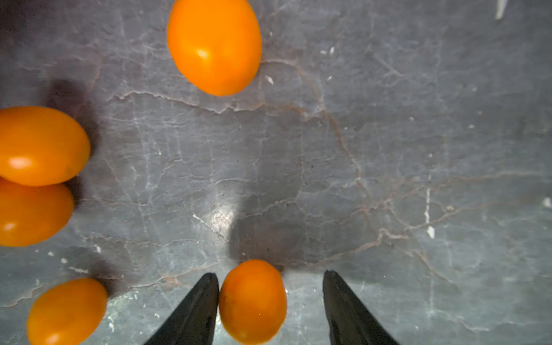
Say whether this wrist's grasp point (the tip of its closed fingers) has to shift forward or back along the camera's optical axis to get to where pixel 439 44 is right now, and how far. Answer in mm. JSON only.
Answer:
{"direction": "back", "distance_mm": 18}

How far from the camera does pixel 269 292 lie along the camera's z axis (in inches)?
3.38

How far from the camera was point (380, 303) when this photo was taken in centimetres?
10.7

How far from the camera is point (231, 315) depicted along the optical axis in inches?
3.29

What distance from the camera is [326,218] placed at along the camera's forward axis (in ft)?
0.322

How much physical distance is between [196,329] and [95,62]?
0.385 feet

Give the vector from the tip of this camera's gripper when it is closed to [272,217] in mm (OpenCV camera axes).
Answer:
(3, -28, 6)

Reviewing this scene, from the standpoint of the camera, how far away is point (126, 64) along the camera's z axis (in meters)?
0.089

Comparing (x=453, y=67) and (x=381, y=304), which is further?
(x=381, y=304)

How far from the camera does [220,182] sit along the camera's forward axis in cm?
9.9

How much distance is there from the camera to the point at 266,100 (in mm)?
88

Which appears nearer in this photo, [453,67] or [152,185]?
[453,67]

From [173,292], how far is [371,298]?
0.116m

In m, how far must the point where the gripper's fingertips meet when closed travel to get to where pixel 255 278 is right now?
0.009

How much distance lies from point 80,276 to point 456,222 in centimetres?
21.7

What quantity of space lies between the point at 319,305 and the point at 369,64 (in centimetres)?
11.8

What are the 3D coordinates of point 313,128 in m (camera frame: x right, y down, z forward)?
(0.020, -0.018, 0.089)

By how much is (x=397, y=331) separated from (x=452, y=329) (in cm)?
2.9

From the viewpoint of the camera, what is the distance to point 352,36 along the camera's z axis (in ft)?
0.258

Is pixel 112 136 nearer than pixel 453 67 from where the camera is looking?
No

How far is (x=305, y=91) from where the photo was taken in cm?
8.5

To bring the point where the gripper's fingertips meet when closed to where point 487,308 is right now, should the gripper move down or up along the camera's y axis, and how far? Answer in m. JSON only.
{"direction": "down", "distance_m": 0.017}

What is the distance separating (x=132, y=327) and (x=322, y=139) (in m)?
0.167

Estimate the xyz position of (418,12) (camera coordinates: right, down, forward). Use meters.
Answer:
(0.058, -0.058, 0.075)

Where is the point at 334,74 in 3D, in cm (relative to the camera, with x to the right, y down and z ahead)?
(2.8, -3.9, 8.3)
